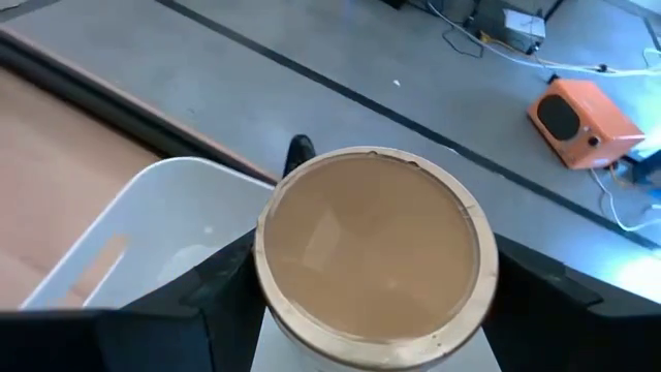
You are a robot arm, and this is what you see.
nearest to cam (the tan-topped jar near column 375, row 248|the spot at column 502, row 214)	tan-topped jar near column 375, row 248
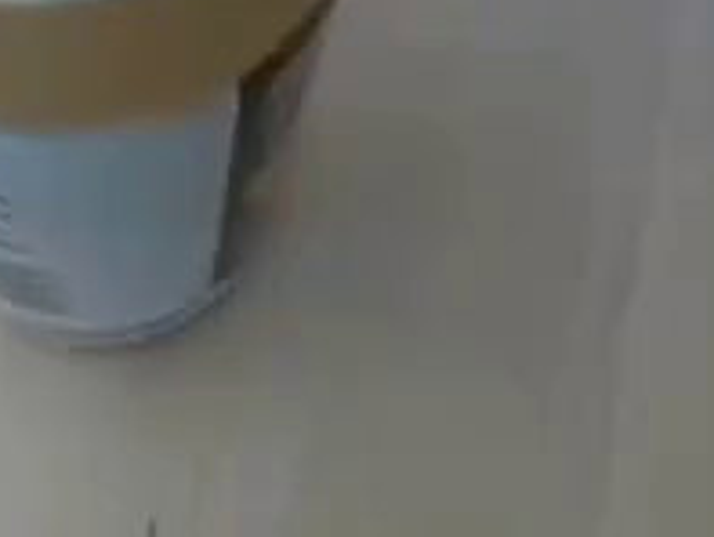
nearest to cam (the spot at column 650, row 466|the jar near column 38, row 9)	jar near column 38, row 9
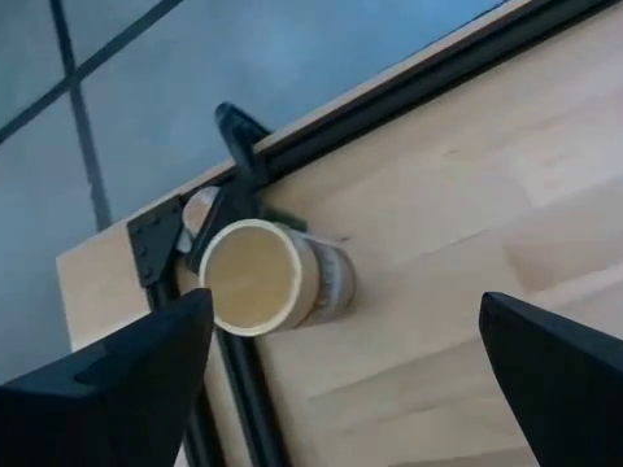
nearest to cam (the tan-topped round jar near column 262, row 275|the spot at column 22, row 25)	tan-topped round jar near column 262, row 275
